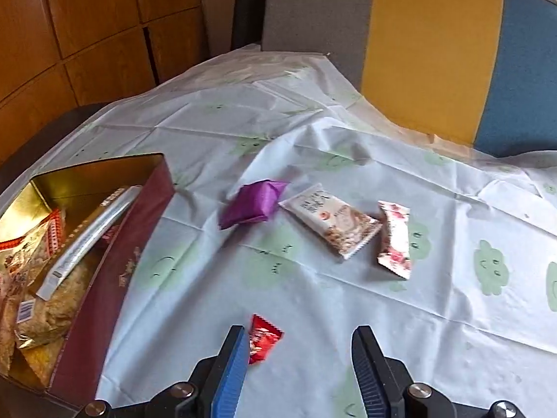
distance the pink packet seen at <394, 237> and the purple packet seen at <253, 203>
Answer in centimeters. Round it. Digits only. 13
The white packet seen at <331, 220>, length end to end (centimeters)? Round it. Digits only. 8
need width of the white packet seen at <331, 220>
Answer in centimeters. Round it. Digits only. 4
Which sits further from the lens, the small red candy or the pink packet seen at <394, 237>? pink packet
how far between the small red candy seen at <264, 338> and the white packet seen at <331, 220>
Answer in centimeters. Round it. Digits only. 13
